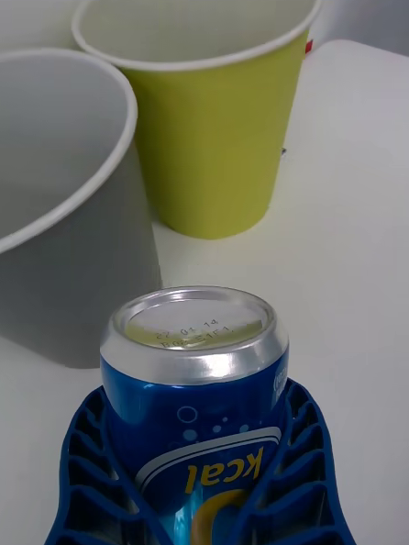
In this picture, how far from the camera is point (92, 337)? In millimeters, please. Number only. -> 310
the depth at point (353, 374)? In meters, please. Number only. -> 0.350
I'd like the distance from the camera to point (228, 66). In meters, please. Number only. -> 0.255
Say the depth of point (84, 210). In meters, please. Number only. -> 0.199
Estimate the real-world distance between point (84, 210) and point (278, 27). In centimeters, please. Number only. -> 29.0
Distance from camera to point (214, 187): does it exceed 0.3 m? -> Yes
